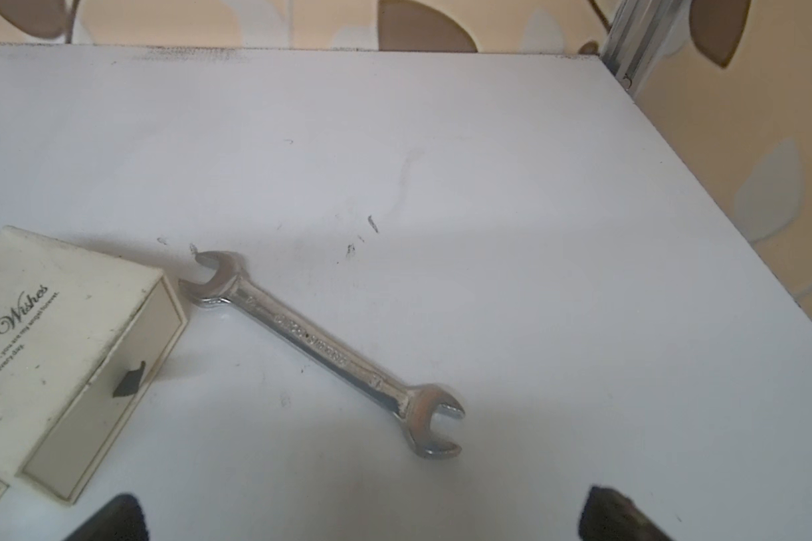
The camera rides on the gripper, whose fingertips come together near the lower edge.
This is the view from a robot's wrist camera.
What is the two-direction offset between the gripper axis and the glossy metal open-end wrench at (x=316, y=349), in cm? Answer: It's 1.7 centimetres to the left and 3.0 centimetres down in the gripper's frame.
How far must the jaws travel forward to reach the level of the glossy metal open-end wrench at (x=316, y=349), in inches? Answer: Approx. 4.0 inches.
